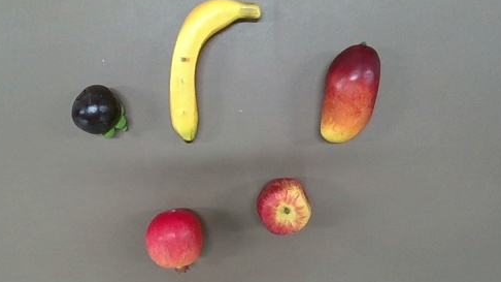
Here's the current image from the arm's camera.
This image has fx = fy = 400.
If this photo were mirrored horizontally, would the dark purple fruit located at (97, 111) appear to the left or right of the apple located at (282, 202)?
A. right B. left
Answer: A
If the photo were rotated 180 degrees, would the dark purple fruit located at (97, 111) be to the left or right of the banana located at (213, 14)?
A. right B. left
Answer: A
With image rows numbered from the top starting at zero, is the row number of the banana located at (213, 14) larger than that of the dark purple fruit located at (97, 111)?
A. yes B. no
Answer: B
